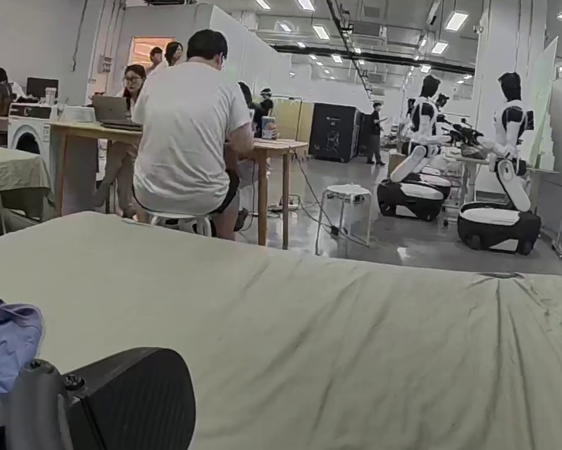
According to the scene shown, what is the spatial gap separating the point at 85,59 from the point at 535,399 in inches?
328.19

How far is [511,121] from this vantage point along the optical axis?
7.854ft

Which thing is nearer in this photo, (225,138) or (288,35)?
(225,138)

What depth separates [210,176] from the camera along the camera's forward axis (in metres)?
1.595

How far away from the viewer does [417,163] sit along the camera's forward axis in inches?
144.11

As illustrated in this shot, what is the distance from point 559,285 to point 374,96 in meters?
7.327

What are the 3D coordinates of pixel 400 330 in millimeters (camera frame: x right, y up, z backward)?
(242, -231, -741)

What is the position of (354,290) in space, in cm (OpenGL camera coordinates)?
(18.4, -17.1, -93.9)

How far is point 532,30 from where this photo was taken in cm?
432.8

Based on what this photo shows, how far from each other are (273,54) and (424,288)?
791.6cm

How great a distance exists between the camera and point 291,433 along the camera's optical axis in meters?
0.472

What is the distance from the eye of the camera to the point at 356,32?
7.649 meters

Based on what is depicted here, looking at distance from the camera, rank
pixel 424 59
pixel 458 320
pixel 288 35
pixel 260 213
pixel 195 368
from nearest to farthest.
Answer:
pixel 195 368 < pixel 458 320 < pixel 260 213 < pixel 424 59 < pixel 288 35

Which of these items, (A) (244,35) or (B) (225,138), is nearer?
(B) (225,138)

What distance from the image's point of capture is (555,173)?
2.714m

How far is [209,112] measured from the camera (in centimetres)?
150.6

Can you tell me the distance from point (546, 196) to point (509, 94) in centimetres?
118.8

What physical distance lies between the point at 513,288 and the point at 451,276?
195 mm

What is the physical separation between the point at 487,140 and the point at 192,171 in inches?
87.00

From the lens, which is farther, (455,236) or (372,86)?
(372,86)

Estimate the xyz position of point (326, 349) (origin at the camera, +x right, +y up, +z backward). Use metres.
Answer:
(0.076, -0.236, -0.678)

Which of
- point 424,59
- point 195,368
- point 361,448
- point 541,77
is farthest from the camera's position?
point 424,59

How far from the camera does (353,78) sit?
7619mm
